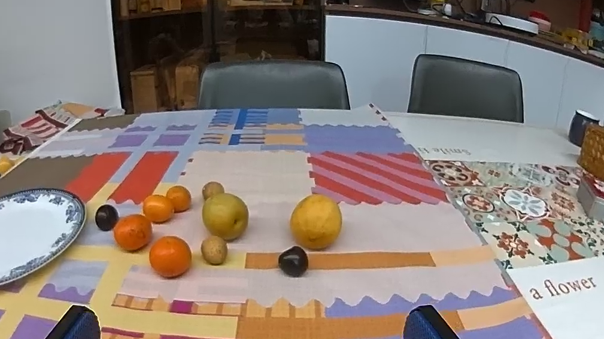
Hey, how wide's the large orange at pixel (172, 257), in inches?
1.6 in

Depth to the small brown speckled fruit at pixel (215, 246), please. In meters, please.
0.357 m

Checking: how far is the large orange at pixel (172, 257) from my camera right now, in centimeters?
33.5 cm

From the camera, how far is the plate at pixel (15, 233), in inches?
16.0 in

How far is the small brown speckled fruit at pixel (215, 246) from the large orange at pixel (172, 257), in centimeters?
4.5 cm

